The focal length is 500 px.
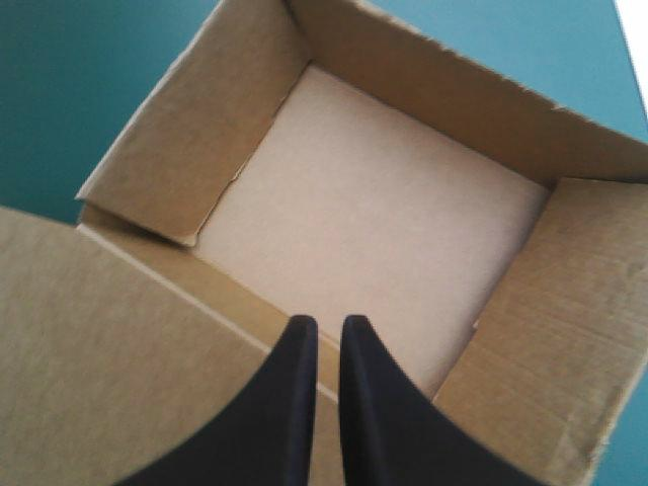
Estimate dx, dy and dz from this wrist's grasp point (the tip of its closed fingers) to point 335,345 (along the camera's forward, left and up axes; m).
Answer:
(0.226, -0.007, -0.056)

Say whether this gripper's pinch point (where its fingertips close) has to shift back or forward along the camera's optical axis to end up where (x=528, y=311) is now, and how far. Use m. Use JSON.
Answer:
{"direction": "forward", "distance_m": 0.182}

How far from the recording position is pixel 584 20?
0.381m

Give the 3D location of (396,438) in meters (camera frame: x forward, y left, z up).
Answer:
(0.071, -0.010, -0.031)

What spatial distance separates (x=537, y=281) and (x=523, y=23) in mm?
202

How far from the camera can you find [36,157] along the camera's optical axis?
39.3 cm

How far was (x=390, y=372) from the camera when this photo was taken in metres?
0.092

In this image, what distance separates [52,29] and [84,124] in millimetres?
90

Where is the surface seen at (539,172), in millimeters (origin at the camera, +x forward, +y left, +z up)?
(334, -143, 31)

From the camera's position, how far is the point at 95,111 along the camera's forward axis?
398 mm

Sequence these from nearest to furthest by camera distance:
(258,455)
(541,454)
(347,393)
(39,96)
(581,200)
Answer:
(258,455), (347,393), (541,454), (581,200), (39,96)

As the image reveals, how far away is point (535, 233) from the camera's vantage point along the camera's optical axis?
0.345 m

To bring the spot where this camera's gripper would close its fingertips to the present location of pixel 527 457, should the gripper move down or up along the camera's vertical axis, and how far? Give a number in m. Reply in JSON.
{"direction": "down", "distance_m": 0.083}

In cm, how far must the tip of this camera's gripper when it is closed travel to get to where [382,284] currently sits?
23.8

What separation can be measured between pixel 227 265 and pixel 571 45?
0.305 m

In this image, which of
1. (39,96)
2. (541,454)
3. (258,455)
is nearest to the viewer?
(258,455)

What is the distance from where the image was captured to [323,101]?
386mm

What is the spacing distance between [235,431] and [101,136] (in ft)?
1.219

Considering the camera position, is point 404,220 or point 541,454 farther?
point 404,220

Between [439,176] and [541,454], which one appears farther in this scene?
[439,176]

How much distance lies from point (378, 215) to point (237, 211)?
0.105 meters

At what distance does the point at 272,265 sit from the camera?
36.5 centimetres

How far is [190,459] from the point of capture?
64 mm

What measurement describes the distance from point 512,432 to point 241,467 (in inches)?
9.43

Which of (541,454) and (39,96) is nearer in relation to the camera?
(541,454)

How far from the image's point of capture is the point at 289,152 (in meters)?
0.381

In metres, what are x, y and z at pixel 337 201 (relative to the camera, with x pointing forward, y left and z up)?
(0.371, -0.011, 0.013)
